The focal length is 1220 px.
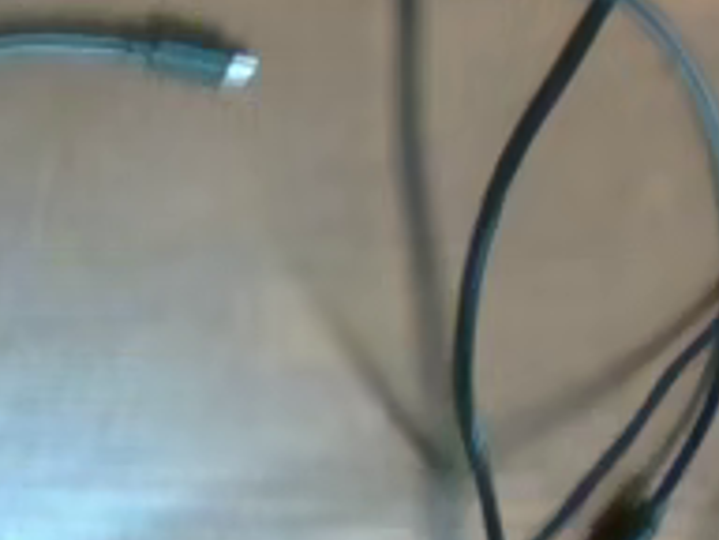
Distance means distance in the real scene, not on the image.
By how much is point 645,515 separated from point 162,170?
0.582ft

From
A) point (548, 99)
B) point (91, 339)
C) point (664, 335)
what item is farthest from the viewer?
point (664, 335)

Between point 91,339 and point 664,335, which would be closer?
point 91,339

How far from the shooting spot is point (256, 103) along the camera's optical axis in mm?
320

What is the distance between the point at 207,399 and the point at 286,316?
1.17 inches

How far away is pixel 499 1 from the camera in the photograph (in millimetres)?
340

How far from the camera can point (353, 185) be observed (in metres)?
0.331

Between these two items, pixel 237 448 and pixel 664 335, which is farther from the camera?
pixel 664 335

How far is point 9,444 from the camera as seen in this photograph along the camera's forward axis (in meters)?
0.307

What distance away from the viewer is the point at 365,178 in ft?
1.088

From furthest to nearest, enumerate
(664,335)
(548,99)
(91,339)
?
(664,335) > (548,99) > (91,339)

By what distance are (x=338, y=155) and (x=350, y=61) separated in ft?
0.084

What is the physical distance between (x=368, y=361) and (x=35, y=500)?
94mm

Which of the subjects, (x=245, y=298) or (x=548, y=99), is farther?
(x=548, y=99)

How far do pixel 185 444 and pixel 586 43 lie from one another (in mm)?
159

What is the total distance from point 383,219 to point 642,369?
96 mm

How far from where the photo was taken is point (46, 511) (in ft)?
1.026

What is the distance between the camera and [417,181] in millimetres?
337

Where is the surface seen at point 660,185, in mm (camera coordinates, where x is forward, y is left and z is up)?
(365, -91, 26)

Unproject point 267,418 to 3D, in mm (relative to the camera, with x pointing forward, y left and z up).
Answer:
(330, 24, -39)

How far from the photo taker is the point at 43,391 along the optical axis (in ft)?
1.013

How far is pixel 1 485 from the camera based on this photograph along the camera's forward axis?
30.8 cm

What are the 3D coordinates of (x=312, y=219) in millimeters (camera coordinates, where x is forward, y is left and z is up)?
(328, 12, 14)
